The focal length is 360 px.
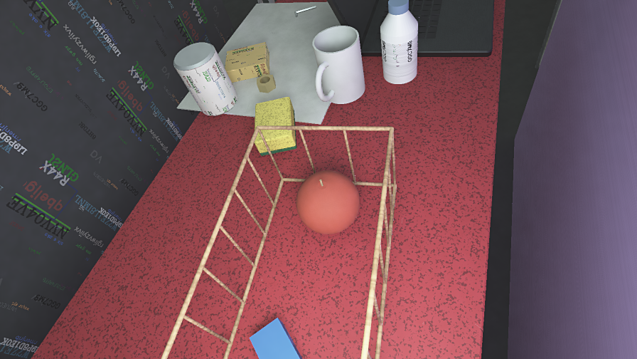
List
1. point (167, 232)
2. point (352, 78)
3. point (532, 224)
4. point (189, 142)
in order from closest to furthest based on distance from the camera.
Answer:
point (167, 232) → point (352, 78) → point (189, 142) → point (532, 224)

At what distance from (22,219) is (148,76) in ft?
1.530

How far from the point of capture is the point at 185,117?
1.145 m

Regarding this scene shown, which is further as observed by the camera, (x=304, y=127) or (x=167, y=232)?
(x=167, y=232)

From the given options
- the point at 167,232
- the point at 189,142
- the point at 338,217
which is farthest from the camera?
the point at 189,142

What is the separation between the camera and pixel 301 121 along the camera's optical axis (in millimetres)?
607

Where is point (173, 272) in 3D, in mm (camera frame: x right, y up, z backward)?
(-197, -126, -484)

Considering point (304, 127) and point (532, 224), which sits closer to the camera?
point (304, 127)

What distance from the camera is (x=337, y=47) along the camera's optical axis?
60.3 centimetres

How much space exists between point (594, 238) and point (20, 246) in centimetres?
104.7

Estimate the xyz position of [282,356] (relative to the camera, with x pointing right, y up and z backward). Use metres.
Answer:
(-0.038, -0.185, -0.373)

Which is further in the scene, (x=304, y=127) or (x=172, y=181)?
(x=172, y=181)

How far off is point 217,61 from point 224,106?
3.19 inches

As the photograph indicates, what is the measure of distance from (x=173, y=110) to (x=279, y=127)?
777mm

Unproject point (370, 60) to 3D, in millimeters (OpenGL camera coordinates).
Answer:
(99, 225, -672)

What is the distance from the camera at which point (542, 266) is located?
73.7cm

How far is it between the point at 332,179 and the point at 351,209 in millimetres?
43

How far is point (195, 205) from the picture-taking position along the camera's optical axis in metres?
0.547

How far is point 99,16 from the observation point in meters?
0.833

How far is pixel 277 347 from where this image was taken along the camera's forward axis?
37.9 cm

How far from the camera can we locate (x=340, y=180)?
1.417 feet

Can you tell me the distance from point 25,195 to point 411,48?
0.813m

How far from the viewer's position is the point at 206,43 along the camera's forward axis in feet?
1.990
